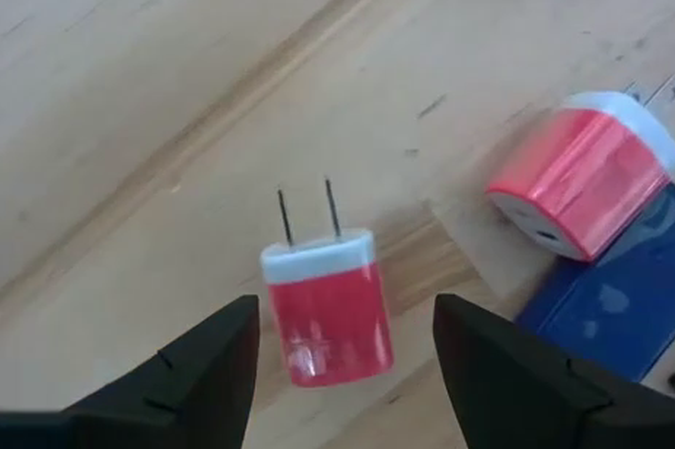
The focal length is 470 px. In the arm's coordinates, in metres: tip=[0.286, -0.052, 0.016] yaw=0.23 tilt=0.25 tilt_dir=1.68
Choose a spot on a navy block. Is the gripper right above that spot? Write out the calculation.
Navy block: pixel (631, 296)
Going straight down, the gripper lands at: (350, 308)
Error right in the picture: about 0.075 m
Error up in the picture: about 0.000 m
Picture right, in the arm's axes = (cos(yaw), sin(yaw)) = (cos(0.23), sin(0.23)) = (0.974, 0.228)
Picture up, in the arm's axes = (-sin(yaw), cos(yaw)) = (-0.228, 0.974)
Move = error right * picture right + error up * picture up = 0.075 * (0.974, 0.228) + 0.000 * (-0.228, 0.974) = (0.073, 0.017) m
Target = tip + move = (0.286, -0.052) + (0.073, 0.017) = (0.359, -0.035) m
Distance to move = sqrt(0.073^2 + 0.017^2) = 0.075 m
Lined up (within 0.02 m)? 0.075 >= 0.02, so no
